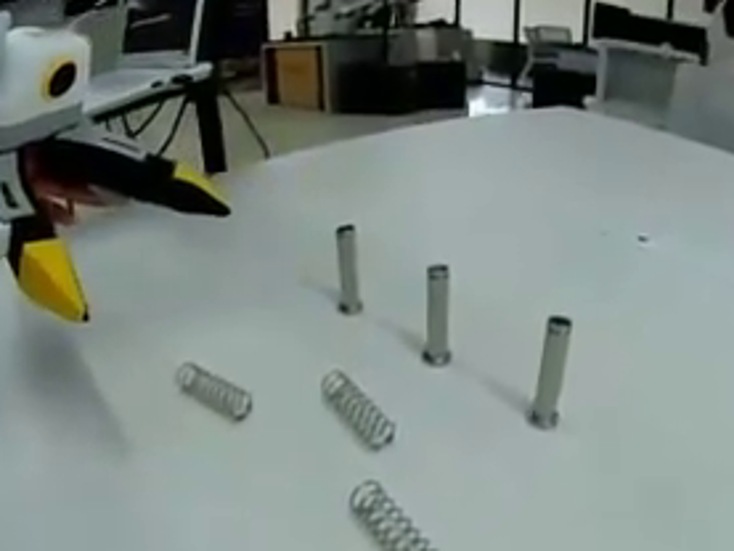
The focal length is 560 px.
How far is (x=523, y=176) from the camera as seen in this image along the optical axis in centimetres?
65.7

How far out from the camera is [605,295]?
0.386 m

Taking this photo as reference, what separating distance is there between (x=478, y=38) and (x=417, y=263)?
6.091 metres

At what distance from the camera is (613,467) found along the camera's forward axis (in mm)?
235

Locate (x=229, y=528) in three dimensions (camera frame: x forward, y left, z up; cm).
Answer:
(21.7, 6.1, -10.5)

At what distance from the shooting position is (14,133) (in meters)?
0.274

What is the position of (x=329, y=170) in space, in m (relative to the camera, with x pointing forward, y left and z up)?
(0.693, 0.046, 0.131)

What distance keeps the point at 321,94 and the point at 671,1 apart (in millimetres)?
3625

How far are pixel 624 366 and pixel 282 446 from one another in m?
0.203

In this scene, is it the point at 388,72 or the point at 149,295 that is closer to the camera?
the point at 149,295

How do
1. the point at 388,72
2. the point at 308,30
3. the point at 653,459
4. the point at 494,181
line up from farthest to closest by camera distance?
the point at 308,30 → the point at 388,72 → the point at 494,181 → the point at 653,459

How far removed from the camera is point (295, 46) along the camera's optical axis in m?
5.085

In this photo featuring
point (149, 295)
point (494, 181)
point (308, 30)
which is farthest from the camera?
point (308, 30)

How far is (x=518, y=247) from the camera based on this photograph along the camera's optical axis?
18.21 inches

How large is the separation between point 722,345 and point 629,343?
7.3 cm

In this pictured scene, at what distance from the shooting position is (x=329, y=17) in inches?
213.88

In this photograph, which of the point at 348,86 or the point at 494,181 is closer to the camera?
the point at 494,181

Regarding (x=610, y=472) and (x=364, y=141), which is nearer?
(x=610, y=472)

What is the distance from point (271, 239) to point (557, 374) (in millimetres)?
314

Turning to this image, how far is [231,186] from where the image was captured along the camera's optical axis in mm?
667

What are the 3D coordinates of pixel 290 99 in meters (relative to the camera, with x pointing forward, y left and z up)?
(5.338, 0.756, 1.757)

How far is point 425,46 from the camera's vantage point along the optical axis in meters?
5.288

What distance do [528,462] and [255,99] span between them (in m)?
5.854
